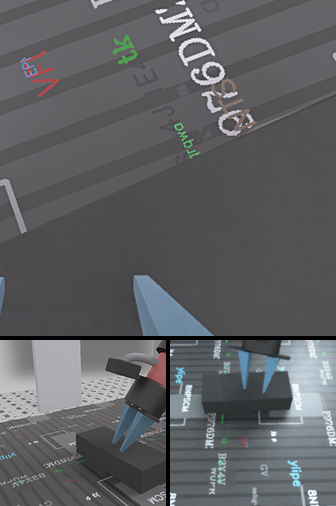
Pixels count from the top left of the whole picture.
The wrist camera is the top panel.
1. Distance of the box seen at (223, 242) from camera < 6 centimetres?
No.
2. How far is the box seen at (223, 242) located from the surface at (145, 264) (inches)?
~1.0 inches.
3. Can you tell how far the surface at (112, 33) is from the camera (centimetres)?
~20.2 centimetres.
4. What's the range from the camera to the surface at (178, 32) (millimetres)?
~208 millimetres.
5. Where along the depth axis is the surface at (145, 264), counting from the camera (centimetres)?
~13.0 centimetres.
